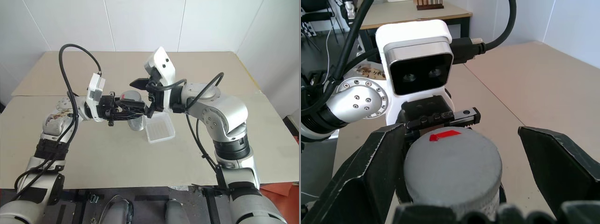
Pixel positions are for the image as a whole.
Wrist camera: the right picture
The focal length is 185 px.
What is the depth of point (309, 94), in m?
0.20
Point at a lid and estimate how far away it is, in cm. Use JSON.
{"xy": [452, 161], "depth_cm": 8.3}
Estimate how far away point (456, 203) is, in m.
0.07
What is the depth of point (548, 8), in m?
0.69
